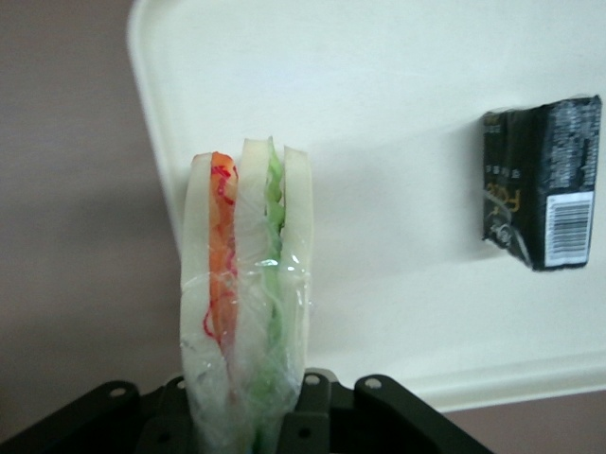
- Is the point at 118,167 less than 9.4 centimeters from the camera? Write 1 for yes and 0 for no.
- 0
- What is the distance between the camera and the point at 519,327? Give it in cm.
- 23.3 centimeters.
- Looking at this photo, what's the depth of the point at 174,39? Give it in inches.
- 7.6 inches.
